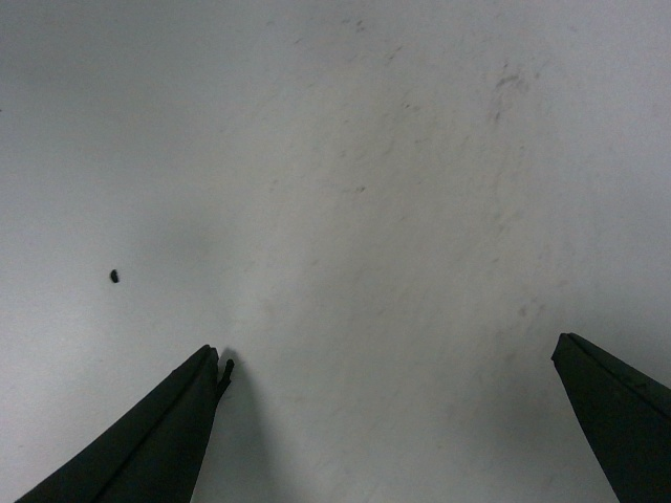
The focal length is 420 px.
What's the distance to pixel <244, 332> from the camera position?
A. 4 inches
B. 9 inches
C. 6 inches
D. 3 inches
A.
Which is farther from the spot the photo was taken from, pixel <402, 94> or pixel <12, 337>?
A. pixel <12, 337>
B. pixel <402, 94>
B.
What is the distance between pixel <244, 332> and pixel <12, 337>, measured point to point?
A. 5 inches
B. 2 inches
B.
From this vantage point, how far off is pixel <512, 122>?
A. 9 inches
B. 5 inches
B.
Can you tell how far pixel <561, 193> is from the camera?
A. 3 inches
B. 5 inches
B.
